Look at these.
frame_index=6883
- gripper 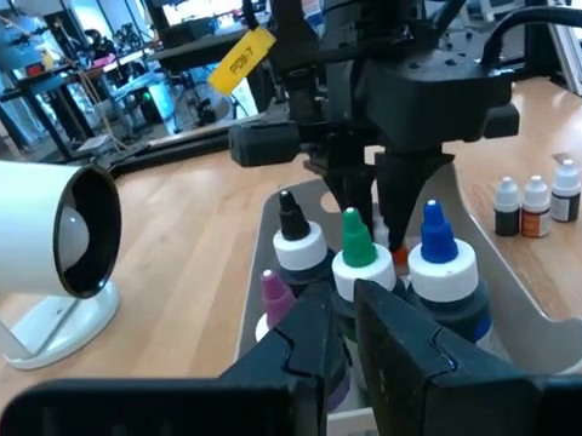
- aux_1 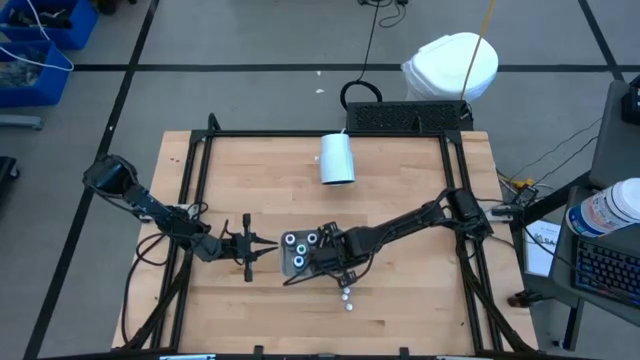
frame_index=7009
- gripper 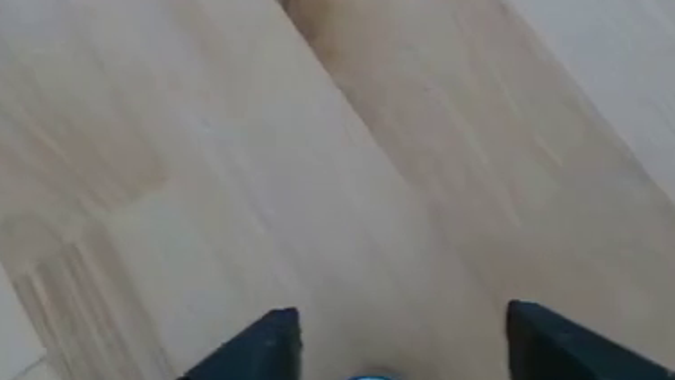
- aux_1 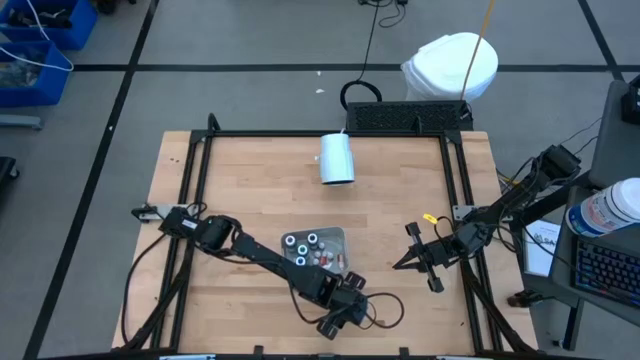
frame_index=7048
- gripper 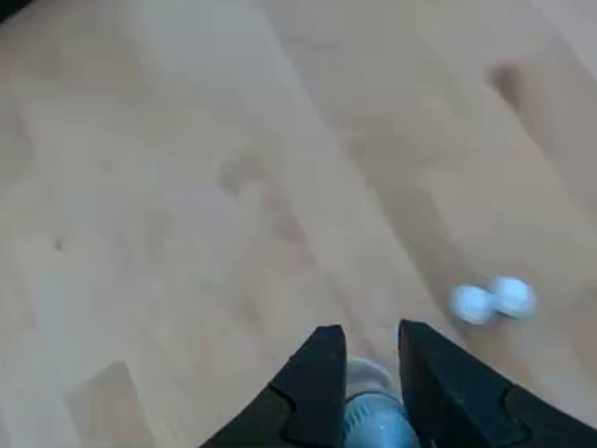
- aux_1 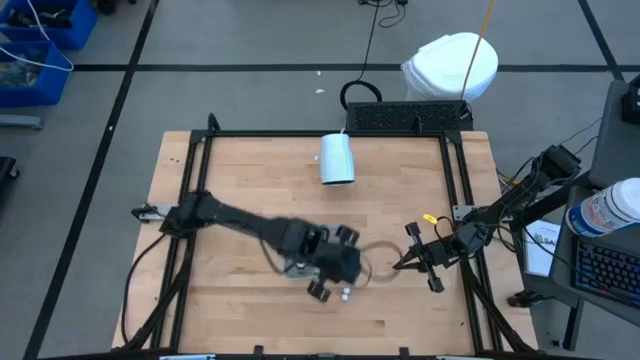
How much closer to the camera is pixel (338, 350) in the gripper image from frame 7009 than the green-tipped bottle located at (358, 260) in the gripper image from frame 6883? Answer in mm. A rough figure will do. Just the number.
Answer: 45
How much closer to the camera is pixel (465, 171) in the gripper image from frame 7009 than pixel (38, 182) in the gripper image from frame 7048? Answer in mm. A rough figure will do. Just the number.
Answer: 236
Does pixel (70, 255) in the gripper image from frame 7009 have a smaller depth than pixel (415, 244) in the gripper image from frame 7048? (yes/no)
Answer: Yes
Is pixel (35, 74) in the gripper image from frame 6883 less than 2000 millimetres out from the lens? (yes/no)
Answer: No
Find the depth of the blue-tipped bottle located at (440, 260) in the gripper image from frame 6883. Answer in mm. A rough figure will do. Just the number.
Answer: 167
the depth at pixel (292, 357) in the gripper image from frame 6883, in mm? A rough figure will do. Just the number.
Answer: 64
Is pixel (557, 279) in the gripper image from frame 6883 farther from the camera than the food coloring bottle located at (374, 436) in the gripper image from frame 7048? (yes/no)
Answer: Yes
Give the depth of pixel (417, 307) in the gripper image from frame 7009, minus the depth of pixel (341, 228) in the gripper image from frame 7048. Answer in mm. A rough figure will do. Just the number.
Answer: -171
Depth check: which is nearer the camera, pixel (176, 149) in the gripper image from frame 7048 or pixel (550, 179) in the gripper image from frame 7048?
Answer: pixel (550, 179) in the gripper image from frame 7048
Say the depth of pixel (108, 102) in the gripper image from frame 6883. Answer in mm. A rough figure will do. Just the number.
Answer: 3822
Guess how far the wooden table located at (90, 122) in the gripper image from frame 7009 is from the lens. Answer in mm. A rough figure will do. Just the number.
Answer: 151
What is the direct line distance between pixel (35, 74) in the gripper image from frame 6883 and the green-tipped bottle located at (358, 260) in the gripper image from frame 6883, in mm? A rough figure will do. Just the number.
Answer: 4565
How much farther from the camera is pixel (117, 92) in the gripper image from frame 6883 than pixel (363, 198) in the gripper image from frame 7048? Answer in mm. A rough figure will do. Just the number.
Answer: 3514
